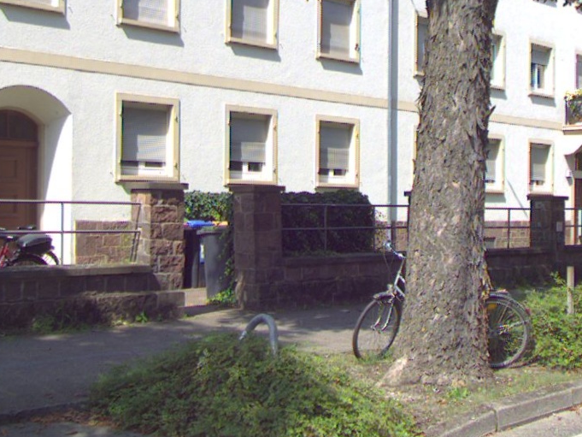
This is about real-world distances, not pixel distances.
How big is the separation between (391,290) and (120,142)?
10.0 metres

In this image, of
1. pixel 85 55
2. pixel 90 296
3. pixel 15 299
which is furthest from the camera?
pixel 85 55

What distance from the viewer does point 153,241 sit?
33.2 ft

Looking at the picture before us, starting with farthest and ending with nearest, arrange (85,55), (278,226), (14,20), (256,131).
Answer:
(256,131) → (85,55) → (14,20) → (278,226)

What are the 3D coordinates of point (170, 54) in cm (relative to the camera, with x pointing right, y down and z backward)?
(-251, -327, -1739)

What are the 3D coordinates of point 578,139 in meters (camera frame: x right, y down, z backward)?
(9.13, -2.42, -27.53)

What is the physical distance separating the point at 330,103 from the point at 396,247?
13.1 meters

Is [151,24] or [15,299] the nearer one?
[15,299]

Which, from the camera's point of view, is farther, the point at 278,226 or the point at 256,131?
the point at 256,131

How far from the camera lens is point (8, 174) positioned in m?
15.9

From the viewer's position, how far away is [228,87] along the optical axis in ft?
60.6

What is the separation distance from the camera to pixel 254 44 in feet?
62.0

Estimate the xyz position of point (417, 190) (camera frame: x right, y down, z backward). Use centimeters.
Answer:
(108, -23, -733)

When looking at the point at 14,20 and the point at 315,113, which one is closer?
the point at 14,20

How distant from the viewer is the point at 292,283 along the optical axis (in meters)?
11.5

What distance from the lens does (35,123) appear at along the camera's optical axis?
1619cm

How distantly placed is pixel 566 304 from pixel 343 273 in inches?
175

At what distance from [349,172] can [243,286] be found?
10.2 metres

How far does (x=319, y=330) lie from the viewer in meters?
9.70

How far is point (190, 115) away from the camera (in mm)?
17776

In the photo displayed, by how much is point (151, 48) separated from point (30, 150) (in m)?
3.16

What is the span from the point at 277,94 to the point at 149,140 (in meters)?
3.55

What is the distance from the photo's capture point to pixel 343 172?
70.3 feet
